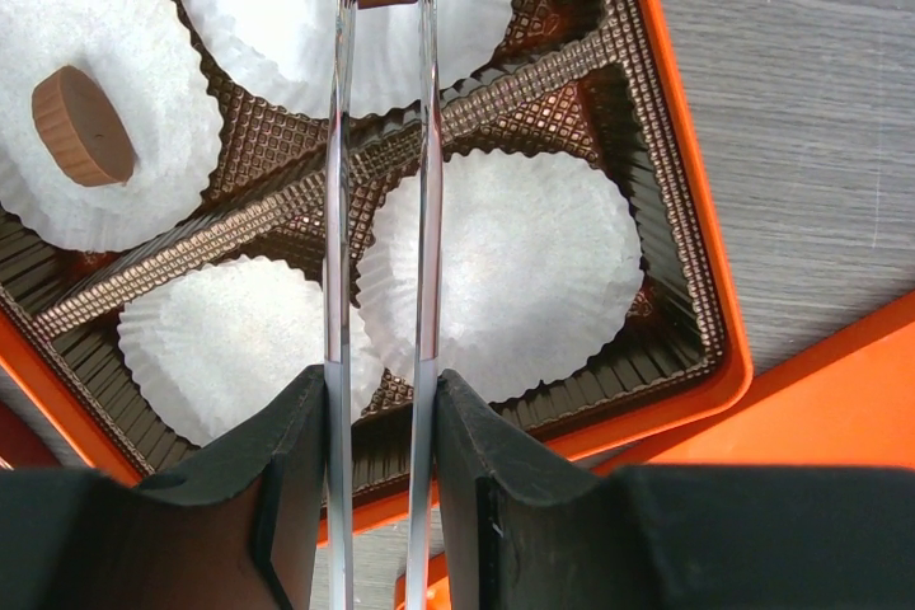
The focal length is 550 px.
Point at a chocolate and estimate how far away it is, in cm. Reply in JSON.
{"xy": [76, 120], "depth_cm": 16.7}
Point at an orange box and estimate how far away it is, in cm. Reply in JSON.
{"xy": [683, 356], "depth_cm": 17.4}
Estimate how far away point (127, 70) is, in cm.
17.4
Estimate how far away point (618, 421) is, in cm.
17.5
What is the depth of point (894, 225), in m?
0.195
